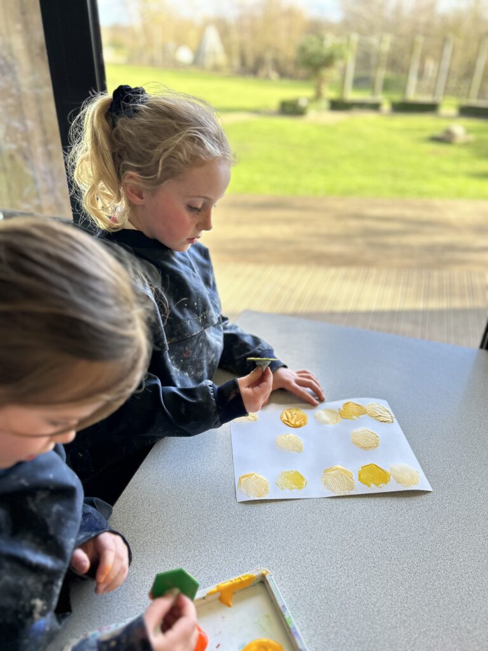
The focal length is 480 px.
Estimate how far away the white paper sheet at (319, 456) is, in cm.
74.8
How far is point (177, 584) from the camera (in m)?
0.429
